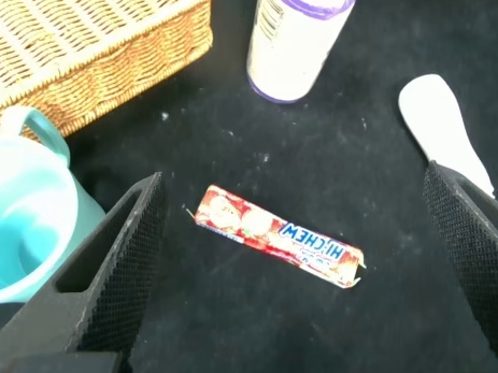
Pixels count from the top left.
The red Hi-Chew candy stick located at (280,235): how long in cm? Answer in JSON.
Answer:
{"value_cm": 12.5}
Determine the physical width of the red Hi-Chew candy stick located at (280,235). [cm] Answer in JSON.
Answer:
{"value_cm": 2.6}
